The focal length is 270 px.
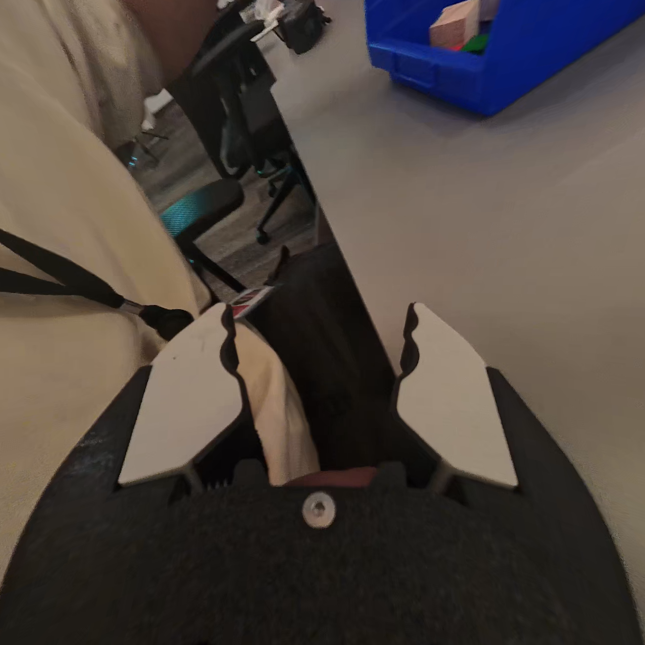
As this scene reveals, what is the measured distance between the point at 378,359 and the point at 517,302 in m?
0.138

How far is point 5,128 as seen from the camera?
177 millimetres

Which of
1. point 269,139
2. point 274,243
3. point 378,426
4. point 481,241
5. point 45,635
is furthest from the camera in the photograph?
point 274,243

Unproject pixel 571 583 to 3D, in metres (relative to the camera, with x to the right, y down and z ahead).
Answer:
(0.041, 0.043, 0.044)

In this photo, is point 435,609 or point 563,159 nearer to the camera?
point 435,609

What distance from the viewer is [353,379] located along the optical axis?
0.277 metres

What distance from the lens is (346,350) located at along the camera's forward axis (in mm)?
294

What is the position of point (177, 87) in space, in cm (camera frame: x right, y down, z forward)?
(-44.3, -71.8, 82.7)

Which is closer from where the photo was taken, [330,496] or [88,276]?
[330,496]

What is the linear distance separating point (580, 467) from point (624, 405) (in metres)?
0.038

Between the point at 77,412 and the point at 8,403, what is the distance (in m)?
0.029

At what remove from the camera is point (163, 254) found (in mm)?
243

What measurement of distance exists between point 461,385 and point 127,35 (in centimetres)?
42.1

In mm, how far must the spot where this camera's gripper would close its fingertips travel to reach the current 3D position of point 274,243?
1388

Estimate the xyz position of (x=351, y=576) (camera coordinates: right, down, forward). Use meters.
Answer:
(0.004, 0.039, 0.042)

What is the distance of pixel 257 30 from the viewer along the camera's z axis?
71.0cm

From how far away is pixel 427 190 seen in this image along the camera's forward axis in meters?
0.252

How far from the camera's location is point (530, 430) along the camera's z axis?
0.068m

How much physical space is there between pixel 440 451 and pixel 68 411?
0.202m

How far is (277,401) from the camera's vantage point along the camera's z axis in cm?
22.8

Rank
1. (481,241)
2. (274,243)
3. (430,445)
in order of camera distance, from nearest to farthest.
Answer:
(430,445) < (481,241) < (274,243)

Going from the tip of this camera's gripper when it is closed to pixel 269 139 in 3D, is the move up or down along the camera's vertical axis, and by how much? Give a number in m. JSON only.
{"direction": "up", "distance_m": 0.661}

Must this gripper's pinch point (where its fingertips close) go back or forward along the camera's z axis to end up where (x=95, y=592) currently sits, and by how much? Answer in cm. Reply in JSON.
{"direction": "back", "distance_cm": 10.3}

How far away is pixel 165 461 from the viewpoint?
0.060 metres

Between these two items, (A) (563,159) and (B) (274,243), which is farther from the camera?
(B) (274,243)

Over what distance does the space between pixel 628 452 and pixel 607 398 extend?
0.079 feet

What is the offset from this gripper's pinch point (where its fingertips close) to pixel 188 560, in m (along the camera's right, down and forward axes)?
(-0.021, 0.048, -0.100)
